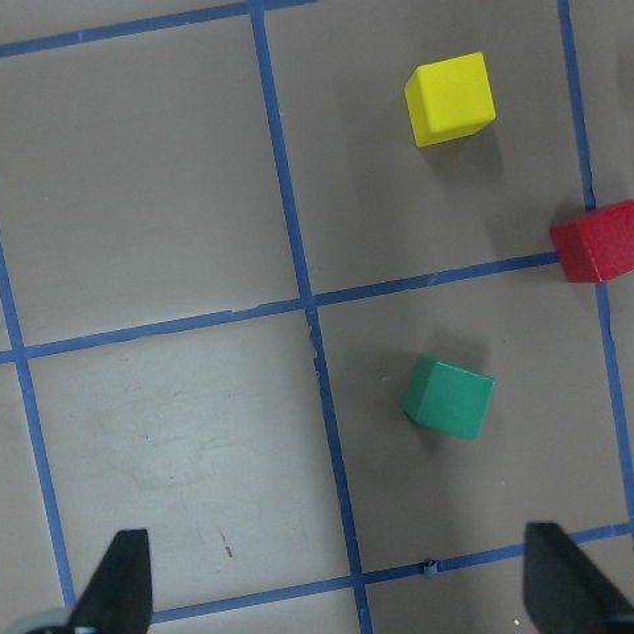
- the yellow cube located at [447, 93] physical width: 6 centimetres.
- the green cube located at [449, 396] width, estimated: 6 centimetres.
